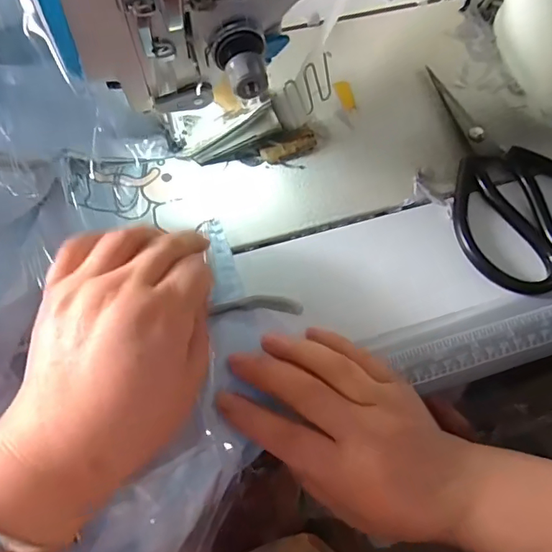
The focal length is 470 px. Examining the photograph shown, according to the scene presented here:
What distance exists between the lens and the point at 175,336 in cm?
21.8

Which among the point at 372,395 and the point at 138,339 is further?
the point at 372,395

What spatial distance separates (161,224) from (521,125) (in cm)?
27.7

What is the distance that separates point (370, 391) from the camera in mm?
256

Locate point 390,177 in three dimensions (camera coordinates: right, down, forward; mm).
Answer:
(81, -70, 336)

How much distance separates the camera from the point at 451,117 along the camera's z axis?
0.350 meters

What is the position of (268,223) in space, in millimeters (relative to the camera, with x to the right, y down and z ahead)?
(-5, -35, 317)

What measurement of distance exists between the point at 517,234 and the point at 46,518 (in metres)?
0.311

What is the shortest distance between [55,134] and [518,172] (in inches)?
12.29

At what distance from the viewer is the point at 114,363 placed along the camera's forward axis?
20.1cm

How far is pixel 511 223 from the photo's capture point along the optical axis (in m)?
0.319

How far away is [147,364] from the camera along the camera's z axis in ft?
0.675

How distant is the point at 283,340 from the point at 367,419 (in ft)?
0.202

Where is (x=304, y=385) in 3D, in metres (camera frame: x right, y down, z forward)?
(0.015, 0.059, 0.253)

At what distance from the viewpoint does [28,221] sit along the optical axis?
27.7 centimetres

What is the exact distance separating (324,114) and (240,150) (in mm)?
71

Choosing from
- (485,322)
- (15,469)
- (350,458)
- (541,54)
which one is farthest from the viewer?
(541,54)

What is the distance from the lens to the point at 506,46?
0.365 m

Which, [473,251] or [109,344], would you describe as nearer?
[109,344]

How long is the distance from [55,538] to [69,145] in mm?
227

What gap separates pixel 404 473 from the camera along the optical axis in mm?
245

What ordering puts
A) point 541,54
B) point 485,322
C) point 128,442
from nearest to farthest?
point 128,442, point 485,322, point 541,54
